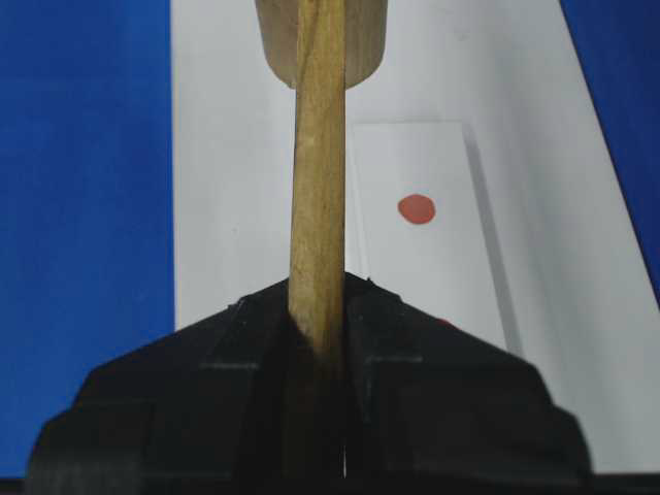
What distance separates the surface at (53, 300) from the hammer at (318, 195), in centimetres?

It's about 21.7 cm.

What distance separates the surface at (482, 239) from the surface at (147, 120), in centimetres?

It's about 17.9 cm.

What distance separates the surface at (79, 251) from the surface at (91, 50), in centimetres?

It's about 12.1 cm.

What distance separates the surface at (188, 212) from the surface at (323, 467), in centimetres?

It's about 22.5 cm.

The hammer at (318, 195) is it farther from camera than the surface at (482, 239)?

no

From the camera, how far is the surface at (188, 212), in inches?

The camera is 12.7 in from the surface at (188, 212).

